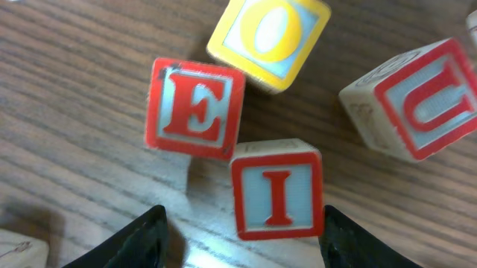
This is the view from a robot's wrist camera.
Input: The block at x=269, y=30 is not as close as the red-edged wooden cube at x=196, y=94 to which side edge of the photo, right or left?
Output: Left
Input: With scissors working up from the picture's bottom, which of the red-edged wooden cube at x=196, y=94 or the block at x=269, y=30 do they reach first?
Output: The red-edged wooden cube
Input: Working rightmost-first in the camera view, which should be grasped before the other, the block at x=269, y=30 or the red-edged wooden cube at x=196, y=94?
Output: The block
